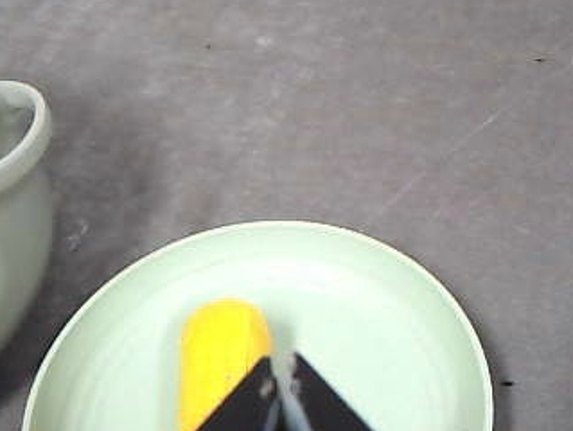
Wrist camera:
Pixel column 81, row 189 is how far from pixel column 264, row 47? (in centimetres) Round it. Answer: about 17 cm
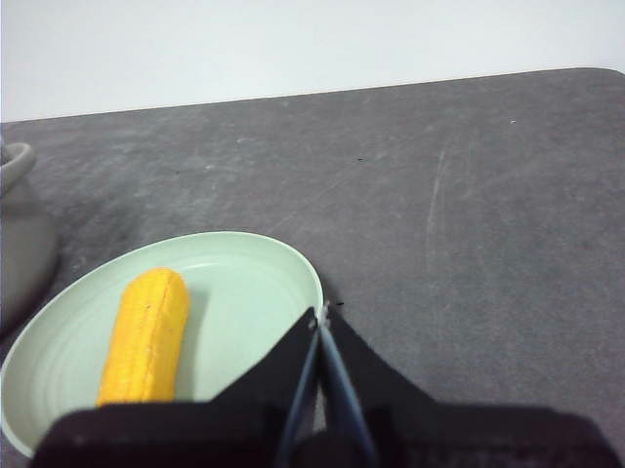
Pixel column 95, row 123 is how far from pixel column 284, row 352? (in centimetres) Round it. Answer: about 81 cm
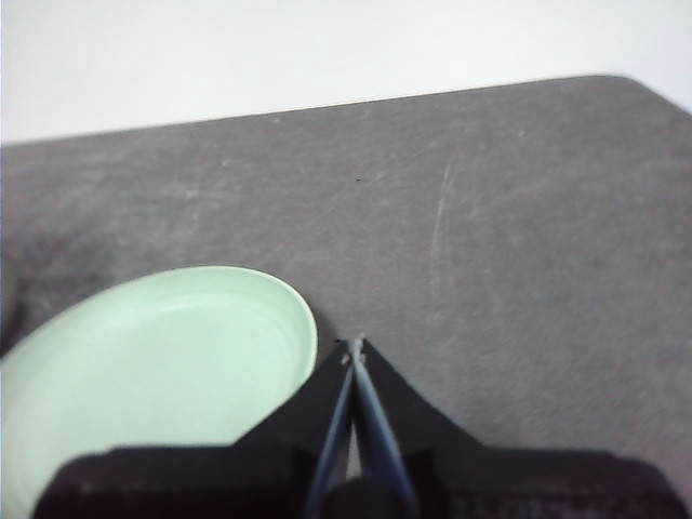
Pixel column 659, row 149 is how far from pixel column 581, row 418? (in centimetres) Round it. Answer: about 35 cm
